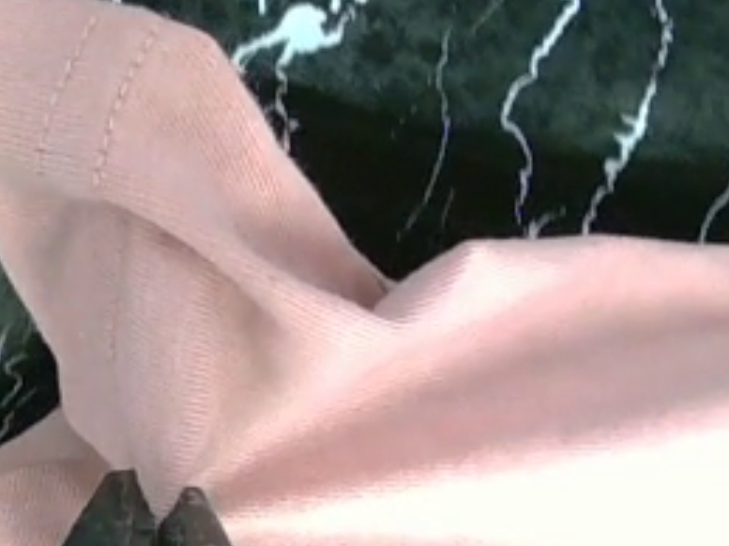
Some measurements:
How far back from the lens is the surface at (x=77, y=97)?
A: 5.1 in B: 10.0 in
A: 5.1 in
How far back from the lens is the surface at (x=201, y=530)?
A: 4.6 in B: 2.5 in C: 16.3 in D: 8.7 in
A: 4.6 in
How far back from the lens is the surface at (x=468, y=26)?
A: 4.6 in B: 3.2 in C: 8.9 in D: 6.4 in
C: 8.9 in
